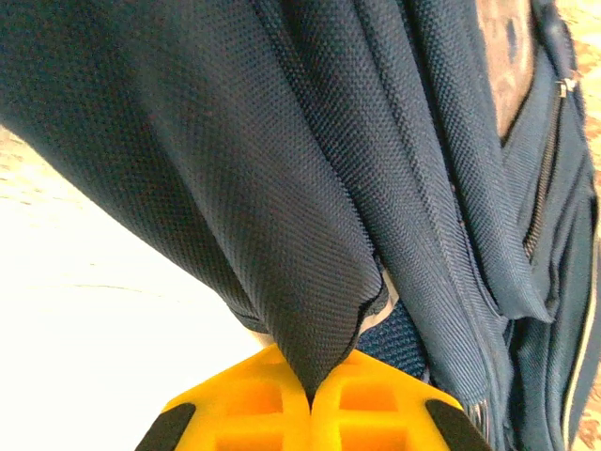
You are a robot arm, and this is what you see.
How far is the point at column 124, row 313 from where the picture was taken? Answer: 6.1 in.
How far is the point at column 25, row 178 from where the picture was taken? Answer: 4.9 in.
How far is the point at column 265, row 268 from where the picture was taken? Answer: 2.8 in.
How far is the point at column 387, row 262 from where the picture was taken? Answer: 3.8 in.
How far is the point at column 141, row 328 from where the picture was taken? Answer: 6.3 in.
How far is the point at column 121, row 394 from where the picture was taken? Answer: 6.2 in.
